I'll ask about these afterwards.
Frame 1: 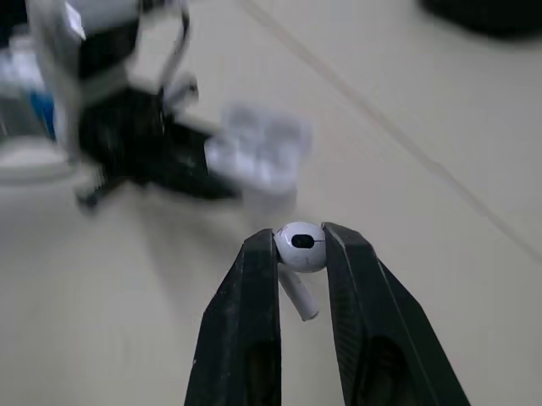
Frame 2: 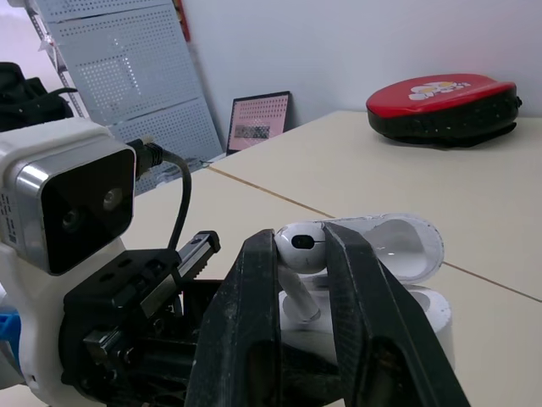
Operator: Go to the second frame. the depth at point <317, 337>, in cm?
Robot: Roughly 9.7 cm.
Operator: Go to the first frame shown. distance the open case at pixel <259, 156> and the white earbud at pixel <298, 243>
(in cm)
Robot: Roughly 8.9 cm.
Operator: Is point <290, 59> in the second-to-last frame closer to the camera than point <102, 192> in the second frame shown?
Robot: No.
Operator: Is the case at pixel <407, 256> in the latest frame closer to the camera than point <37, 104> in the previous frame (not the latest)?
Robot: Yes.
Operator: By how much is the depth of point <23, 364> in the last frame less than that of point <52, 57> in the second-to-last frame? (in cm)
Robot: 4.6 cm.
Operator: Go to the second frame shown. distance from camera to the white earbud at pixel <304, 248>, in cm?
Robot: Roughly 9.2 cm.
